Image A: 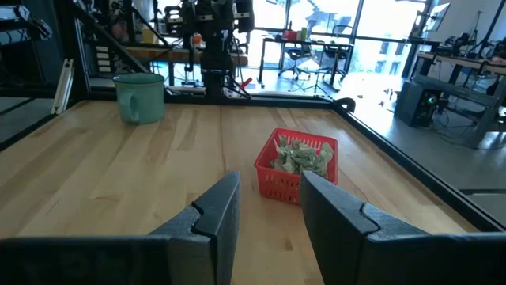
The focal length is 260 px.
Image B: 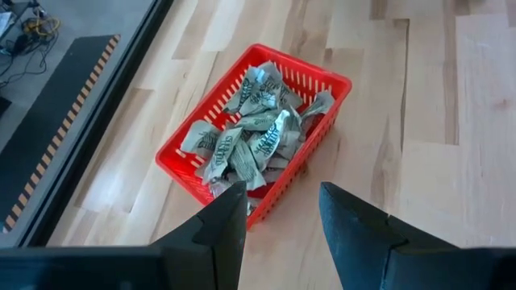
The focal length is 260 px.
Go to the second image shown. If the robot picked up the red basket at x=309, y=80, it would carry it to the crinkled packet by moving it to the left in the frame.
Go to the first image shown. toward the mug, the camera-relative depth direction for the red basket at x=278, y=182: farther
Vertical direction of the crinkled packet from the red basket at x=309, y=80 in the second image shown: down
